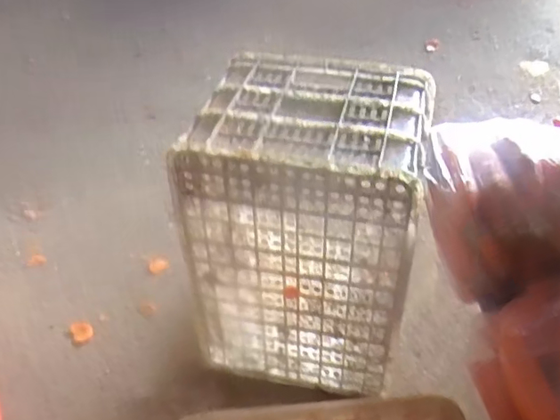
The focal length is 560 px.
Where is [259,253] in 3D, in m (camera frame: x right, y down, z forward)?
(-0.029, 0.062, 0.807)

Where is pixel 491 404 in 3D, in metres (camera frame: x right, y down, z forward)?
(0.253, 0.234, 0.660)

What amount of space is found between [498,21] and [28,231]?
65.21 inches

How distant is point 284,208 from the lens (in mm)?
740

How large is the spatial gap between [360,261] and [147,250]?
2.002 feet

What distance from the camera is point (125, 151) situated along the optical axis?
1.47 metres

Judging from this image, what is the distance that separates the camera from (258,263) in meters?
0.82

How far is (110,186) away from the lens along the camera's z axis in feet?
4.50

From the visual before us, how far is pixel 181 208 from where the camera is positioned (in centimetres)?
78.1

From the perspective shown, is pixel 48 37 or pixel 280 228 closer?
pixel 280 228

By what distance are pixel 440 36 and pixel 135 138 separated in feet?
3.55

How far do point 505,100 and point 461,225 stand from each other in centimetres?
100.9

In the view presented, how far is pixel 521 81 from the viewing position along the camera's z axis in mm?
1672

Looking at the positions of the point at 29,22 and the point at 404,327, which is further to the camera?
the point at 29,22

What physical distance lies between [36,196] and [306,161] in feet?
2.93

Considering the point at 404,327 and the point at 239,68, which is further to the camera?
the point at 404,327

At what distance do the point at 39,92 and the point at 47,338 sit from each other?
963 mm

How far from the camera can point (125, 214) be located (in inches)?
51.56

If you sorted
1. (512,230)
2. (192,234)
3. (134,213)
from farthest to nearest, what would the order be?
1. (134,213)
2. (192,234)
3. (512,230)

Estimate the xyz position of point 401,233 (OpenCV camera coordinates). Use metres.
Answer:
(0.156, 0.030, 0.711)

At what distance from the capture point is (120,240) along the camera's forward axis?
1257 mm

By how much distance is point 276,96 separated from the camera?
0.81m

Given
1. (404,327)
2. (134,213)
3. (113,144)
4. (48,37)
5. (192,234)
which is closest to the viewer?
(192,234)
